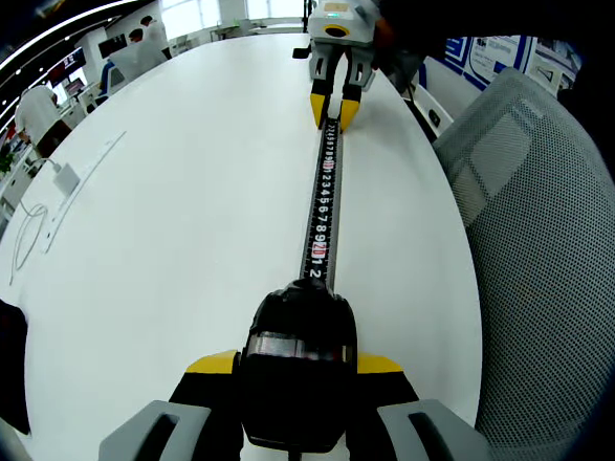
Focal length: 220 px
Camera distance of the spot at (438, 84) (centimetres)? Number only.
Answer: 229.7
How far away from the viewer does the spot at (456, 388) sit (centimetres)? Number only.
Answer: 11.6
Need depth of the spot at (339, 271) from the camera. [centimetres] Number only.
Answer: 17.2
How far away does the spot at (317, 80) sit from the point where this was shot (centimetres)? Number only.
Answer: 24.4
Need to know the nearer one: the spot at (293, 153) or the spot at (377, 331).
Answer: spot at (377, 331)
